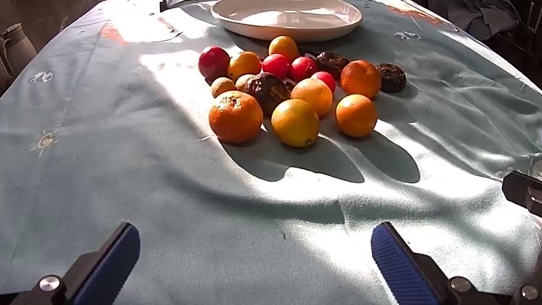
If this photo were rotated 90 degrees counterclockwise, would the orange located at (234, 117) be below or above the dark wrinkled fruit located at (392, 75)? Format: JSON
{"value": "below"}

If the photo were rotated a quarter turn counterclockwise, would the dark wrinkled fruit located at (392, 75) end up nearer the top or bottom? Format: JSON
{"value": "top"}

